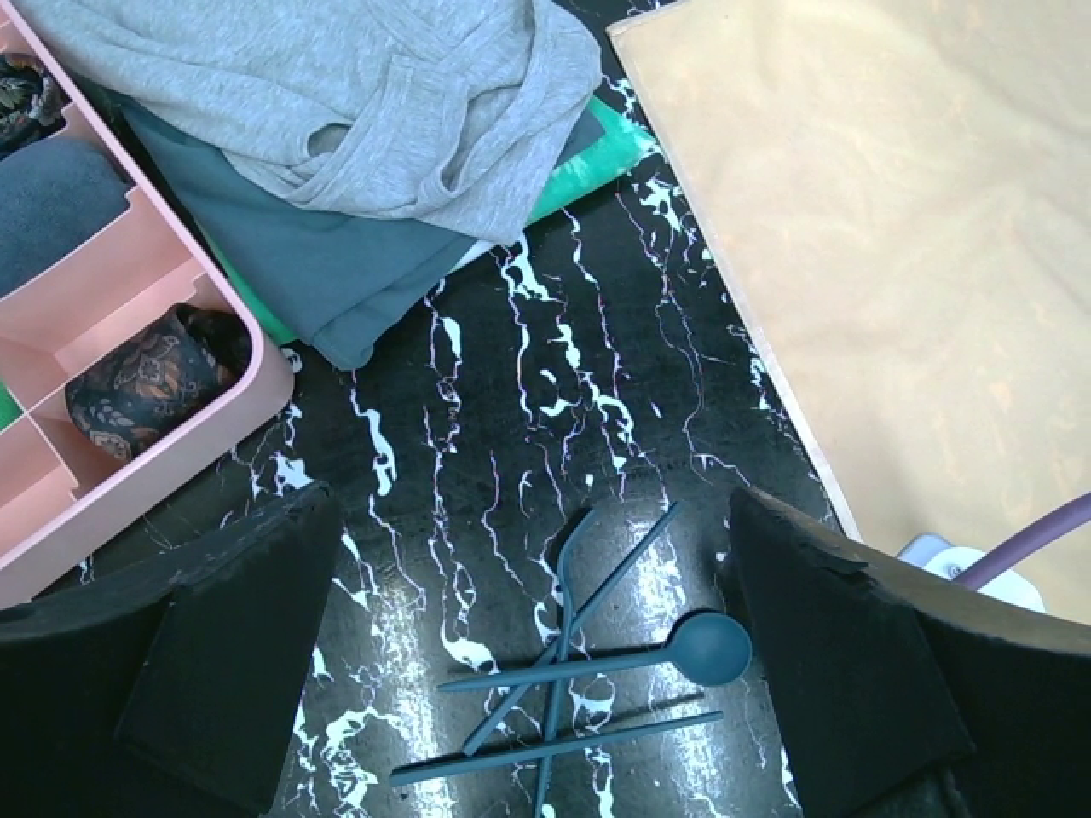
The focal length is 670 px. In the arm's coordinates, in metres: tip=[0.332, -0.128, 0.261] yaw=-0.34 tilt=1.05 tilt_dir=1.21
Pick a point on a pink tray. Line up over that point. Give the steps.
Pink tray: pixel (51, 532)
Spot straight below the gripper: (524, 526)
Gap right in the image ≈ -0.222 m
Gap up in the image ≈ -0.009 m
Image right, in the arm's axes = (cos(yaw), sin(yaw)) = (cos(-0.34), sin(-0.34)) = (0.943, -0.333)
Image up, in the arm's axes = (-sin(yaw), cos(yaw)) = (0.333, 0.943)
Move = gap right × image right + gap up × image up = -0.222 × (0.943, -0.333) + (-0.009) × (0.333, 0.943) = (-0.212, 0.065) m
Goal = tip + move = (0.332, -0.128) + (-0.212, 0.065) = (0.120, -0.063) m
Distance to move = √((-0.212)² + 0.065²) = 0.222 m
Lined up already (within 0.02 m)? 0.222 ≥ 0.02, so no
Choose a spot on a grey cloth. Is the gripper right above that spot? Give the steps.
Grey cloth: pixel (430, 111)
Spot straight below the gripper: (524, 526)
Gap right in the image ≈ -0.060 m
Gap up in the image ≈ 0.228 m
Image right, in the arm's axes = (cos(yaw), sin(yaw)) = (cos(-0.34), sin(-0.34)) = (0.943, -0.333)
Image up, in the arm's axes = (-sin(yaw), cos(yaw)) = (0.333, 0.943)
Move = gap right × image right + gap up × image up = -0.060 × (0.943, -0.333) + 0.228 × (0.333, 0.943) = (0.019, 0.235) m
Goal = tip + move = (0.332, -0.128) + (0.019, 0.235) = (0.351, 0.107) m
Distance to move = √(0.019² + 0.235²) = 0.236 m
Lined up (within 0.02 m)? 0.236 ≥ 0.02, so no
